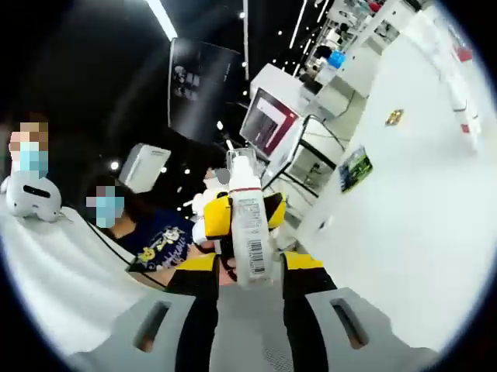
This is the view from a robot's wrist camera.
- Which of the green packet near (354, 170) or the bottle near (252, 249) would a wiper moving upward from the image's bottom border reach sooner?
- The bottle.
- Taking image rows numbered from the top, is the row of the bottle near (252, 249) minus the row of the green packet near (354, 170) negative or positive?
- Positive.
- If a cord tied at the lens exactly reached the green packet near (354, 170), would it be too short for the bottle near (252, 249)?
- No.
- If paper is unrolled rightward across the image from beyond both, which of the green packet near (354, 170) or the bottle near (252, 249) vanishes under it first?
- The bottle.
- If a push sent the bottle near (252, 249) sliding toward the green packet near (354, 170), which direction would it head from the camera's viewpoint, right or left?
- Right.
